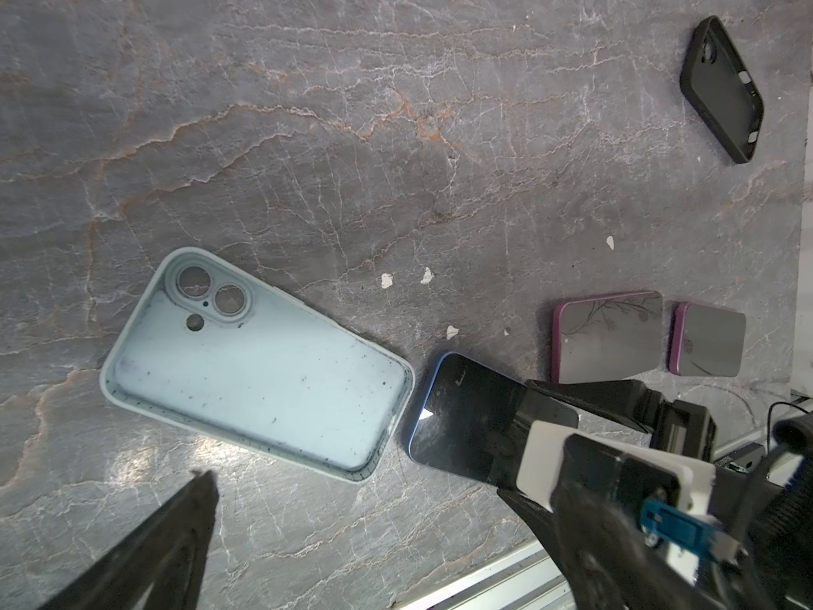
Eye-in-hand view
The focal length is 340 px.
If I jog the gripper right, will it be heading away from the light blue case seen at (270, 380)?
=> Yes
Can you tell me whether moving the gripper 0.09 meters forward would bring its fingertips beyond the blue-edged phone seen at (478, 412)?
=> No
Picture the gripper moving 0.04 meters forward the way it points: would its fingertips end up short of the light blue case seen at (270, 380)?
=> Yes
